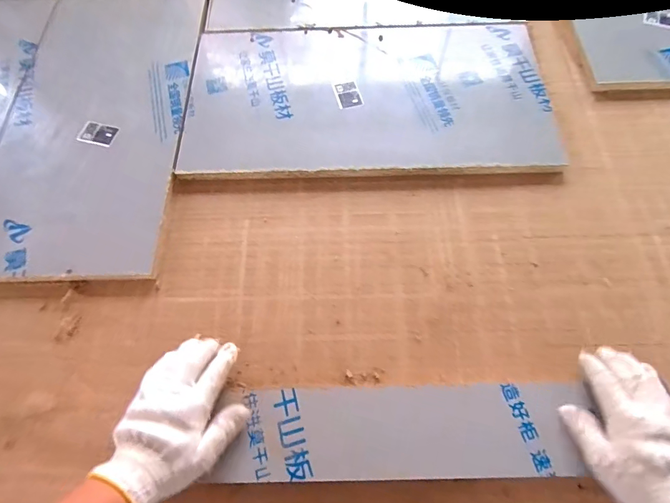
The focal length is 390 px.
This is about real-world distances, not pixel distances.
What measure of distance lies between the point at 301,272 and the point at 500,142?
364 mm

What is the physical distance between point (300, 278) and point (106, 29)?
0.634m

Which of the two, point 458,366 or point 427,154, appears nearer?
point 458,366

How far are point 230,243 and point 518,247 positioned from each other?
0.410 m

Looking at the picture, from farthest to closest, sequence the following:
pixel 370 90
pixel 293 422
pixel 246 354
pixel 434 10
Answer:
1. pixel 434 10
2. pixel 370 90
3. pixel 246 354
4. pixel 293 422

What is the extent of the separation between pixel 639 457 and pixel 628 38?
0.707 meters

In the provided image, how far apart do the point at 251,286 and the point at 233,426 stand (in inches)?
7.20

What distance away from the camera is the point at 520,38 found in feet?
2.289

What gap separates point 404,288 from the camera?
533 mm

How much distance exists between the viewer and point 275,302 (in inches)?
20.88

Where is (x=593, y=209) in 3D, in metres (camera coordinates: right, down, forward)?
(0.378, -0.062, 0.573)

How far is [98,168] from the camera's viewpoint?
0.606m

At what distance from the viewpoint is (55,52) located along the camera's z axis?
2.359 ft

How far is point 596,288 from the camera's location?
1.710 feet

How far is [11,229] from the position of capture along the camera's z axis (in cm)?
56.1

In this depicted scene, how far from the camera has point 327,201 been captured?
59.2 centimetres

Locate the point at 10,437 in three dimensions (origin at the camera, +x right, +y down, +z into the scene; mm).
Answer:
(-393, 225, 475)

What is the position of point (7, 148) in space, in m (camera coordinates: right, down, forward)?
(-0.511, -0.160, 0.611)

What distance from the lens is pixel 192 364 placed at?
0.451 meters

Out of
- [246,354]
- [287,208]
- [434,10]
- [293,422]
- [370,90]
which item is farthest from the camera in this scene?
[434,10]

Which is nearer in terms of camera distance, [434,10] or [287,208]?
[287,208]

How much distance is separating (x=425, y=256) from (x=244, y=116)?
0.370m

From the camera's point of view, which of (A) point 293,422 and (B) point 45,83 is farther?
(B) point 45,83
